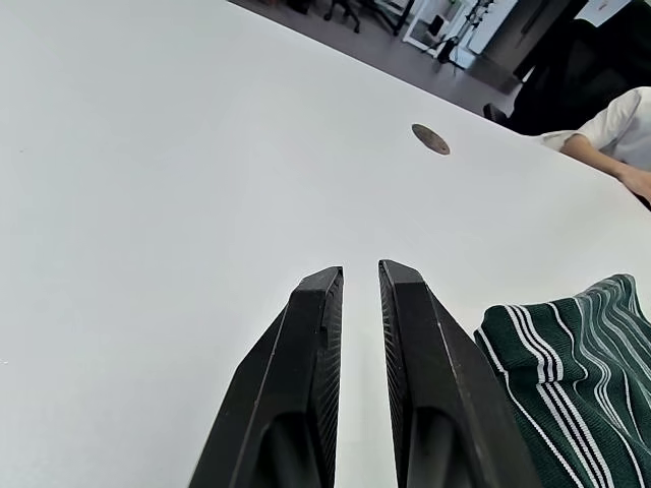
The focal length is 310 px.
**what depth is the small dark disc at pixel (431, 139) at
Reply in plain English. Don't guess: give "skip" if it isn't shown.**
Looks like 0.401 metres.

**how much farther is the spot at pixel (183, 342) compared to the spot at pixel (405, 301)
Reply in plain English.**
0.063 metres farther.

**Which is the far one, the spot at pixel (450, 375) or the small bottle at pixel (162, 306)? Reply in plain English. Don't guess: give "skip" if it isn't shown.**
skip

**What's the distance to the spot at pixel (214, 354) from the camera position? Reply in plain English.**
Roughly 0.136 metres.

